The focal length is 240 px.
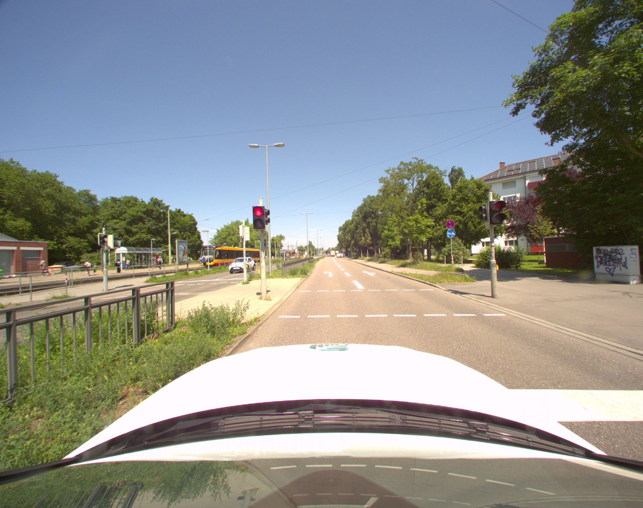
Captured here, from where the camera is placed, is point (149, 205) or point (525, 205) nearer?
point (525, 205)

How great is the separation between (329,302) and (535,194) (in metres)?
12.9

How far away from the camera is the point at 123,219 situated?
52.2m

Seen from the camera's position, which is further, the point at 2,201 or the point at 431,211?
the point at 2,201

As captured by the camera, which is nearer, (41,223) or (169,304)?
(169,304)

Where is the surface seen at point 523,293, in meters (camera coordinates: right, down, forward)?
(6.48, 1.31, 7.90)

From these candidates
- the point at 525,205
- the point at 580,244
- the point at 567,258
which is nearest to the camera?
the point at 580,244

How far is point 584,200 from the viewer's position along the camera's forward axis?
10.8 meters

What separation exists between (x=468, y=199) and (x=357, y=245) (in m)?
43.5

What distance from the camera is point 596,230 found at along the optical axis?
34.7ft

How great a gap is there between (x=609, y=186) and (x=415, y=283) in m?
8.80

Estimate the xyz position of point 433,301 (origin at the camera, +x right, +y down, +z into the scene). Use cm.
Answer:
(328, 148, 735)

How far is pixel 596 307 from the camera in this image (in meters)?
5.82

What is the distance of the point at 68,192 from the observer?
62.4 meters

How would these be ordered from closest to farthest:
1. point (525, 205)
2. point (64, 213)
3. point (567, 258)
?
point (567, 258), point (525, 205), point (64, 213)

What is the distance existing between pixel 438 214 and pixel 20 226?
70.0 metres

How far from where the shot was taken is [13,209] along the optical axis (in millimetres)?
43825

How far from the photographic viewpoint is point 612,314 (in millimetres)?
5270

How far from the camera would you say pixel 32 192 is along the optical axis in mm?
44946

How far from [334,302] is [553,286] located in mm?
8171

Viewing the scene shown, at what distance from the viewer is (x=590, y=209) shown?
11.4 metres

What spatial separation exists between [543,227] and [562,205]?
1197 cm

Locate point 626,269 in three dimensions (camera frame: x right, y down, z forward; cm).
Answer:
(1103, 60, 882)
